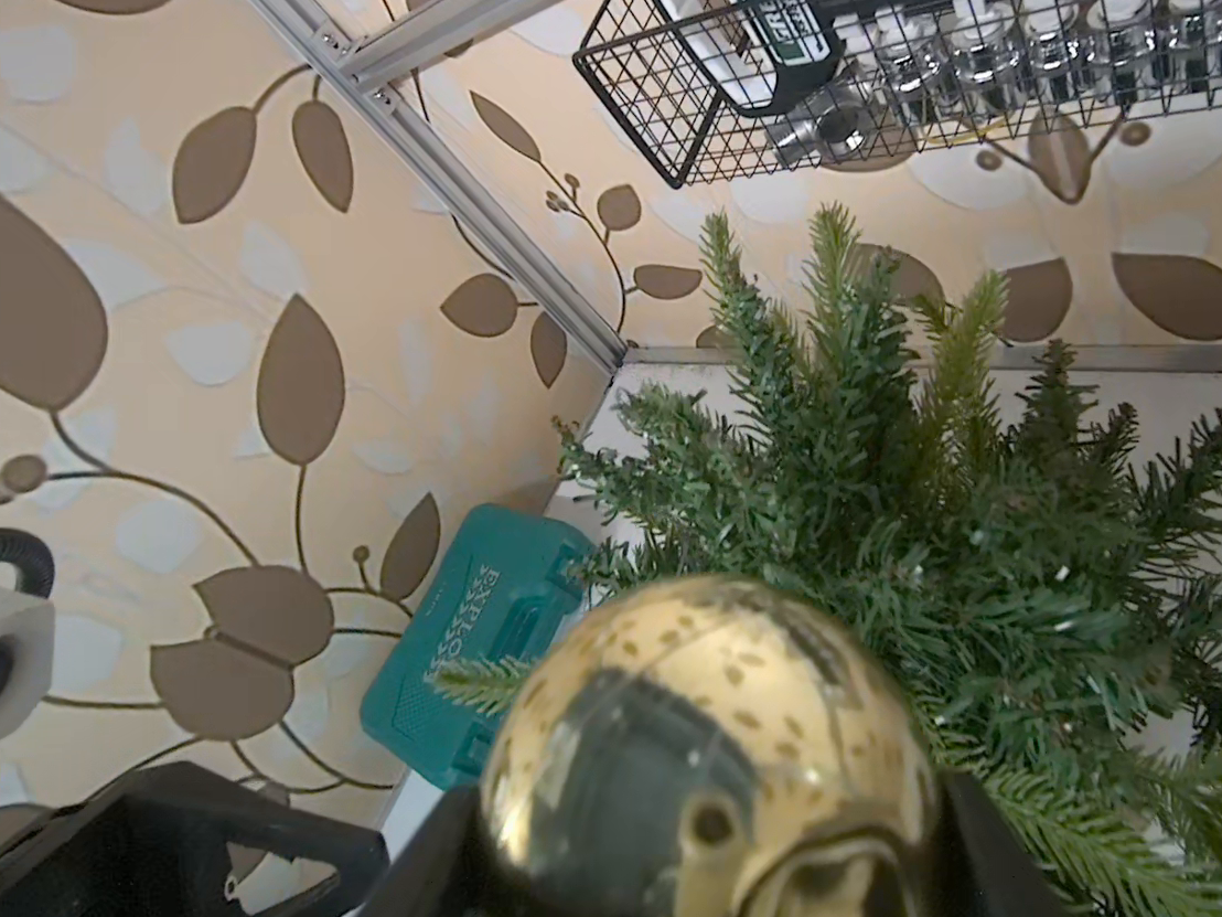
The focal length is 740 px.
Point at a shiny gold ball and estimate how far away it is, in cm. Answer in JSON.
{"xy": [711, 782], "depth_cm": 8.3}
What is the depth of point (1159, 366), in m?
0.556
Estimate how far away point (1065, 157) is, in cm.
48.4
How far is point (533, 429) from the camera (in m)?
0.945
